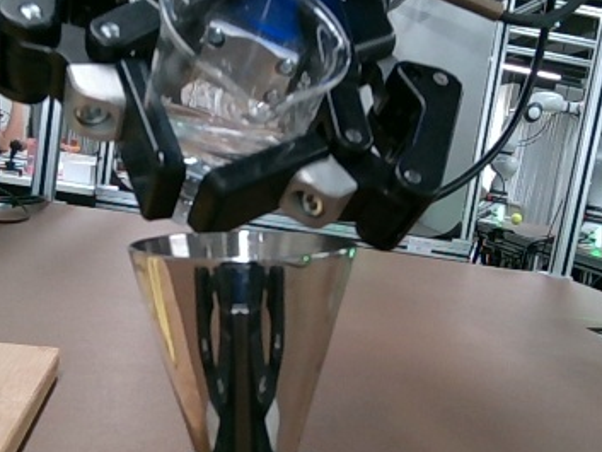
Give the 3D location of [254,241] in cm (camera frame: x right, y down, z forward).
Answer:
(-1.1, 0.4, 15.1)

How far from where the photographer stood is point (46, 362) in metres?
0.41

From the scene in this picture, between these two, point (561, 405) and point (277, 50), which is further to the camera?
point (561, 405)

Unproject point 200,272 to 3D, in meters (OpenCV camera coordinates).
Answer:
(-0.018, 0.008, 0.118)

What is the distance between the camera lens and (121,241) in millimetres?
1058

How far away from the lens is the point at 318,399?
0.48 m

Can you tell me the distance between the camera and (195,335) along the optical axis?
4.76 inches

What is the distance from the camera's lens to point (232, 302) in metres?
0.12

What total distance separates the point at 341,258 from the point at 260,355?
0.03m

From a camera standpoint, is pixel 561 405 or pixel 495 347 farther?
pixel 495 347

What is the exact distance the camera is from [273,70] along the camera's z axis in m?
0.20

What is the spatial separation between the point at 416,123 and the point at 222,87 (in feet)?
0.23

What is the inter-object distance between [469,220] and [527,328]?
1.29 m

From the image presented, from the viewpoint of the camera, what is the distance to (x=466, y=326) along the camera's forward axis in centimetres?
82.6

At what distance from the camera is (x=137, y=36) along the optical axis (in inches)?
8.04

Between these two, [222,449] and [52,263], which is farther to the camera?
[52,263]

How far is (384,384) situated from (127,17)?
0.41 m

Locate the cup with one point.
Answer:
(244, 326)

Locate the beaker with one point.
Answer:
(251, 60)
